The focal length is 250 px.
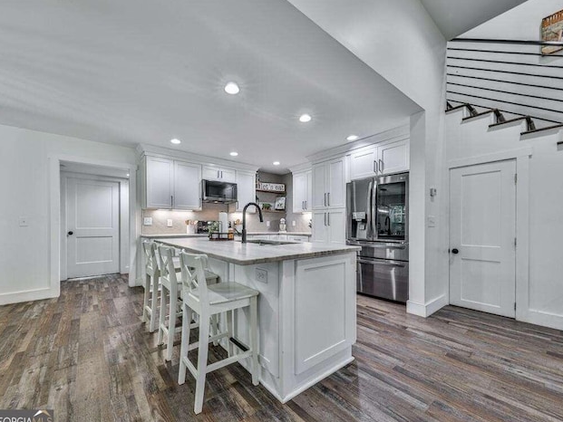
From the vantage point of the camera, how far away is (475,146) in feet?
10.4

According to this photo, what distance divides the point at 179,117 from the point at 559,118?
4491 millimetres

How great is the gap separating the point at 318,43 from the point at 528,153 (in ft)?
8.82

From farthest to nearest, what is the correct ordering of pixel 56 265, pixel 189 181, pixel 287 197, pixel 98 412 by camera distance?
1. pixel 287 197
2. pixel 189 181
3. pixel 56 265
4. pixel 98 412

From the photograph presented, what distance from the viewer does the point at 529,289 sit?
109 inches

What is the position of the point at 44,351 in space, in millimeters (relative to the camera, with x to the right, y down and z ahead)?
(-2050, 1221, 2136)

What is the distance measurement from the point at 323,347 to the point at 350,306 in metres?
0.40

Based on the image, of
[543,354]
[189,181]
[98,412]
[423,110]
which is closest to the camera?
[98,412]

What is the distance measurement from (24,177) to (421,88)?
5.41 meters

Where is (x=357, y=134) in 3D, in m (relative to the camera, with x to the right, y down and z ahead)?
(1.16, -1.16, 3.83)

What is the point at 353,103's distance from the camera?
2.81m

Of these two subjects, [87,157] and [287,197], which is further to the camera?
[287,197]

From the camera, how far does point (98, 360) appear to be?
2.00 meters

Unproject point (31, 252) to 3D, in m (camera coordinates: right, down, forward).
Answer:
(-3.66, 0.60, 3.62)

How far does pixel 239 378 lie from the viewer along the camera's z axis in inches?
71.0

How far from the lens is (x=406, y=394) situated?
1.63 meters

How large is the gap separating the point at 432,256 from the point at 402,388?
1.88 meters

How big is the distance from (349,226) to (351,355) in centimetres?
225

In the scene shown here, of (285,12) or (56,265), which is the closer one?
(285,12)

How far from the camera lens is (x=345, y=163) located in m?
4.31

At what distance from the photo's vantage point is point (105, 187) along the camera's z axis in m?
5.37

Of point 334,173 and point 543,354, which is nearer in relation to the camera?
point 543,354

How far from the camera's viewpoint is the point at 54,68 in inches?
86.4
